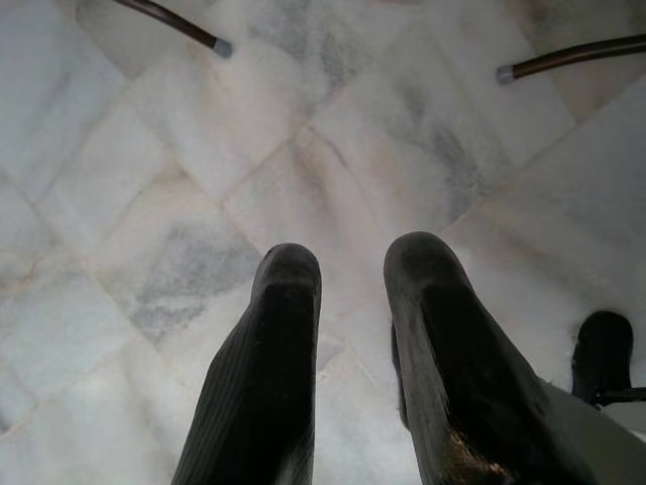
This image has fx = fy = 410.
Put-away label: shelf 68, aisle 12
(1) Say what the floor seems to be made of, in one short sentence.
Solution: The floor seems to be made of marble or a similar polished stone.
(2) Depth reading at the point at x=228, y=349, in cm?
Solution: Roughly 6.6 centimeters from the viewpoint.
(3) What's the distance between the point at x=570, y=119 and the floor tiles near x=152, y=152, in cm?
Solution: approx 68.3 centimeters
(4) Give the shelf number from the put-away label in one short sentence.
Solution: The shelf number is 68.
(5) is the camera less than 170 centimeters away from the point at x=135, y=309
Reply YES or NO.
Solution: YES
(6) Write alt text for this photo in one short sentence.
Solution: Two black gripper fingers point over a pale, grey-veined floor, with two brown tubular legs near the top.
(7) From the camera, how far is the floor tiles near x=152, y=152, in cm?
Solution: I'd say 71.0 centimeters.
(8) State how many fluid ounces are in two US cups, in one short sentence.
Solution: Two US cups hold 16 US fluid ounces.
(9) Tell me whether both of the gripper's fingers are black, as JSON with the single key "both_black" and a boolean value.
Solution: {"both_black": true}
